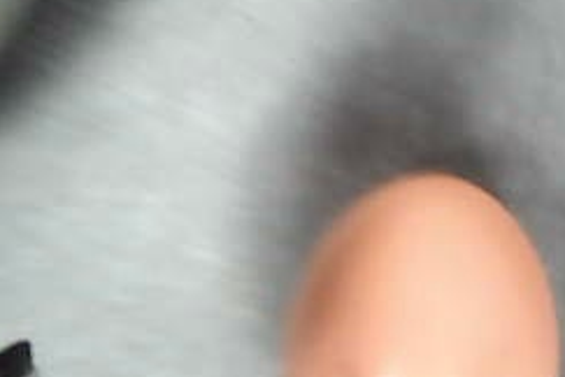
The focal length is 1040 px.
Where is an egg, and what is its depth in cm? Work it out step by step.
Pixel: (424, 361)
Opposite edges: (284, 366), (559, 366)
Size in the image = 559 - 284 = 275 px
True size ≈ 4.3 cm
Distance = focal length × true size / size in the image = 1040 × 4.3 / 275 = 16.3 cm
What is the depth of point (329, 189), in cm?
19.3
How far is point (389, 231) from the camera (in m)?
0.162
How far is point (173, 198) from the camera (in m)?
0.196
